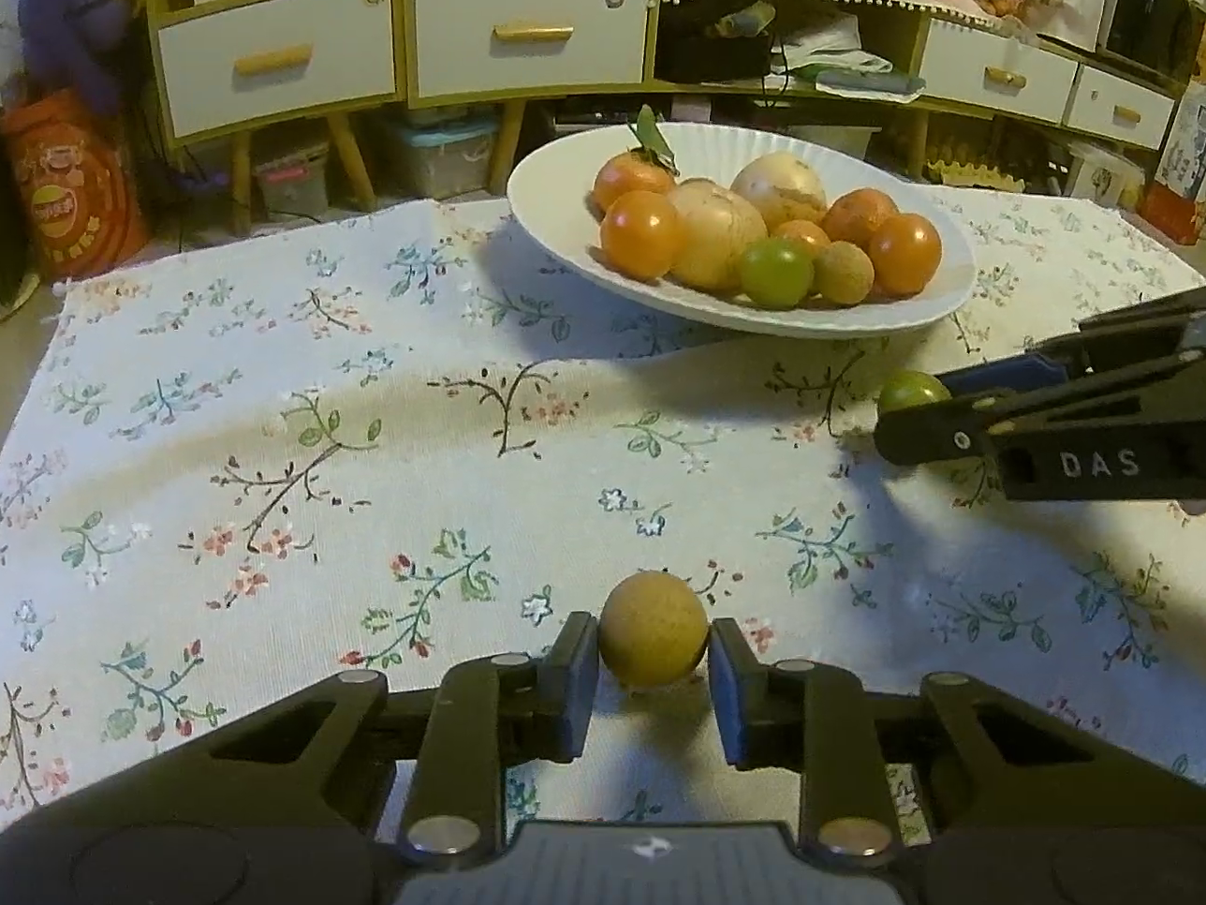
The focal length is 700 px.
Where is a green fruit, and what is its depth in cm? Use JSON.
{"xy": [912, 391], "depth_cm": 21.8}
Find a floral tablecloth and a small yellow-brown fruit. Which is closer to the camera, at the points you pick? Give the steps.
Floral tablecloth: at (299, 439), depth ≈ 21.0 cm
Small yellow-brown fruit: at (654, 642), depth ≈ 14.5 cm
Compare the depths: 14.5 < 21.0
Closer to the camera: small yellow-brown fruit
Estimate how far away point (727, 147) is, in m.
0.361
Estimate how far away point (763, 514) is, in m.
0.219
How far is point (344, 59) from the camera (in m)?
0.823
